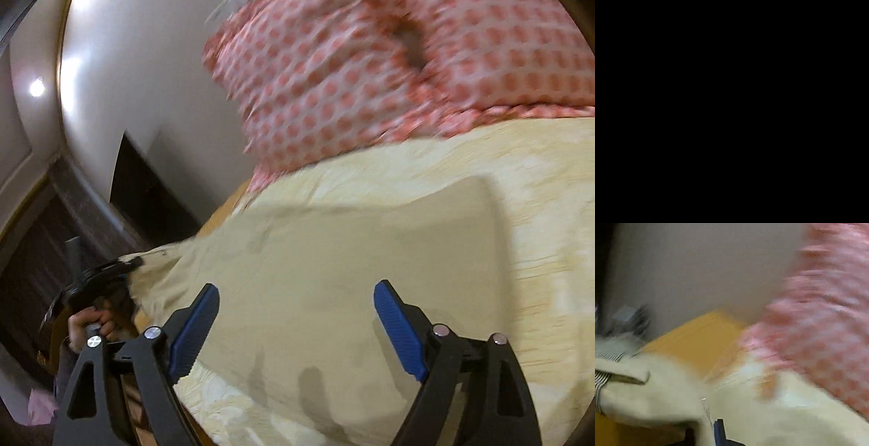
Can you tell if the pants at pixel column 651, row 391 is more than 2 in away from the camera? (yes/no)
yes
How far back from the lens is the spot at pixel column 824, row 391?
roughly 17.0 in
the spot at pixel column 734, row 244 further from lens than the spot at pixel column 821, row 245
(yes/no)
yes
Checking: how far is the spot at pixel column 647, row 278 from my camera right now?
roughly 25.7 in
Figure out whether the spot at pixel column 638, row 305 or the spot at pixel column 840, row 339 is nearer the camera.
the spot at pixel column 840, row 339
